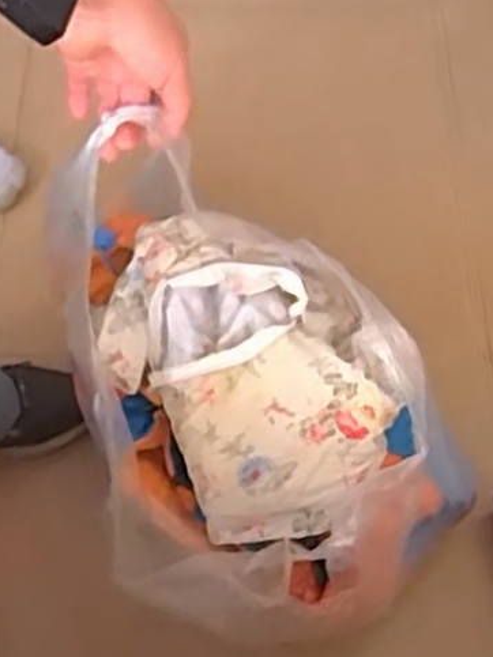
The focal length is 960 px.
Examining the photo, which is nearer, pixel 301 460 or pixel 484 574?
pixel 301 460

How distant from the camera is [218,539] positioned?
2.771ft

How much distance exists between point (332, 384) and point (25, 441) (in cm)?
41.6

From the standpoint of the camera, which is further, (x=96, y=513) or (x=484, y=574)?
(x=96, y=513)

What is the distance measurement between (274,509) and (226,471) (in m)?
0.055

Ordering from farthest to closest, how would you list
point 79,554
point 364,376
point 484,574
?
point 79,554 → point 484,574 → point 364,376

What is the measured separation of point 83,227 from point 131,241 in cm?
13.9

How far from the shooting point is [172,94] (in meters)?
0.604

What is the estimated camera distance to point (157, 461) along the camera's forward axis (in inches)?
35.87

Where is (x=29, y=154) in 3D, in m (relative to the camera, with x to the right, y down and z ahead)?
(-0.305, -0.244, 1.367)

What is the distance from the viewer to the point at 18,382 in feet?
3.535

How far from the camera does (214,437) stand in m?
0.820

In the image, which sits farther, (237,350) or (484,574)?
(484,574)

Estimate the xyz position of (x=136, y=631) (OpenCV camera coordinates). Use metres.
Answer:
(-0.128, 0.357, 1.119)

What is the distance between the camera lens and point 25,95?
1.387 metres

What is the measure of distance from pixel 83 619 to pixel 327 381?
50.3cm

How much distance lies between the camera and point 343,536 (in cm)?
71.7

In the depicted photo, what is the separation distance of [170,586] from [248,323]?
233 millimetres

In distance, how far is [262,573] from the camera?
79.7 centimetres

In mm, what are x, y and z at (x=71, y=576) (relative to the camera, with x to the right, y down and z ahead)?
(-208, 295, 1139)

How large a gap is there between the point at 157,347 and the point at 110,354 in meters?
0.041

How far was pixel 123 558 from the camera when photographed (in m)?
0.775

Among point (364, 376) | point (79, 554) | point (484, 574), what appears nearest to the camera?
point (364, 376)
